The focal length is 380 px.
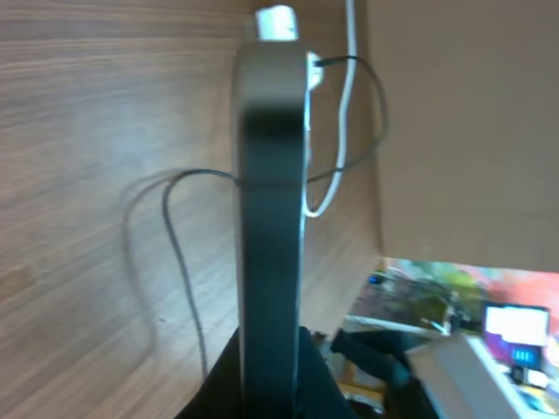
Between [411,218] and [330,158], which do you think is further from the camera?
[411,218]

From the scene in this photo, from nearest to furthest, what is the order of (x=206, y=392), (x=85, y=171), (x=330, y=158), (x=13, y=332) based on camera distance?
(x=206, y=392), (x=13, y=332), (x=85, y=171), (x=330, y=158)

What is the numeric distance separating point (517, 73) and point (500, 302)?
1.81 meters

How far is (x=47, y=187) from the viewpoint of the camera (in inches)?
10.50

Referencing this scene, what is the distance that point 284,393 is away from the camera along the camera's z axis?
0.06 meters

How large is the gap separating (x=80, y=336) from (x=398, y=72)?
0.75 meters

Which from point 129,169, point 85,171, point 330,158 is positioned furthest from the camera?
point 330,158

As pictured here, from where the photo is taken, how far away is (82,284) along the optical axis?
0.962ft

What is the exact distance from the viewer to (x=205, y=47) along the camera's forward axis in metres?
0.39

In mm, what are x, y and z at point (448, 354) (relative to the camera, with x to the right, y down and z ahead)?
(62, 53, 137)

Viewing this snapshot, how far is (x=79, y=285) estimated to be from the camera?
11.47 inches

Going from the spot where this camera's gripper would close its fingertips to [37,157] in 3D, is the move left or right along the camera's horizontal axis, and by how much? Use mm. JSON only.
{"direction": "left", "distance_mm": 167}

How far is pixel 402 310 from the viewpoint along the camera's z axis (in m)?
2.16

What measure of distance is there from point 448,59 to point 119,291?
72.6 cm

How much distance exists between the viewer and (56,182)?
0.892 ft

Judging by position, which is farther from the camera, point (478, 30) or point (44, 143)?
point (478, 30)

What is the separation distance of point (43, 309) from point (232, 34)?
1.105ft

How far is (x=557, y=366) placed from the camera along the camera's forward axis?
2.10m

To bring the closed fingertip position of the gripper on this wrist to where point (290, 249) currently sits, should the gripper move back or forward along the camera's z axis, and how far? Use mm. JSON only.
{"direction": "back", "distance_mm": 40}

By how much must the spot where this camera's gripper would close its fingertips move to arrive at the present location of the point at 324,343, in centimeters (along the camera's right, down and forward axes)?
(7.9, 19.6, 55.1)

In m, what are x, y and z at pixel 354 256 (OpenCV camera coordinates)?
(0.159, 0.100, 0.804)

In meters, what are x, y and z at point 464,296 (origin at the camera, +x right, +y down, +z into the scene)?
(1.076, 0.507, 2.204)

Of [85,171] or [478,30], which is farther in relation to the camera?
[478,30]

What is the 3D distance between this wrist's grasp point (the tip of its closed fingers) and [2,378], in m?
0.25

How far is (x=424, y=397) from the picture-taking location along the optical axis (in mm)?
179

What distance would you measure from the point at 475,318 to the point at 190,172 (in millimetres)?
2194

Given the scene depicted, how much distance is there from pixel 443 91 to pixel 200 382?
2.283 feet
